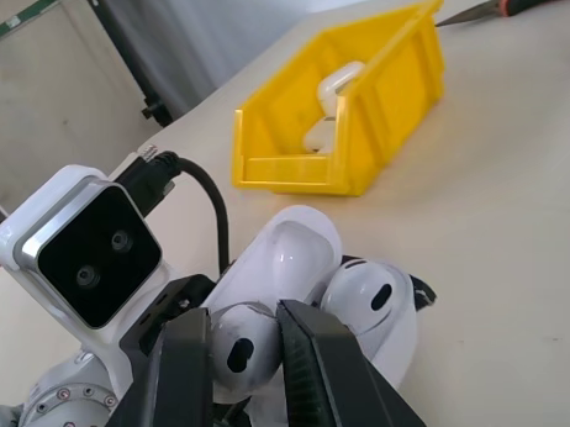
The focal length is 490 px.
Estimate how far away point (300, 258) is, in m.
0.117
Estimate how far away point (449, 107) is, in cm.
42.0
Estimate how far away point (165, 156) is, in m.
0.213
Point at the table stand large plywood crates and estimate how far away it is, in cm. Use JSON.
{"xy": [17, 99], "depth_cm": 105.0}
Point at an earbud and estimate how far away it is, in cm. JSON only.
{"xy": [237, 357], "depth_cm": 9.5}
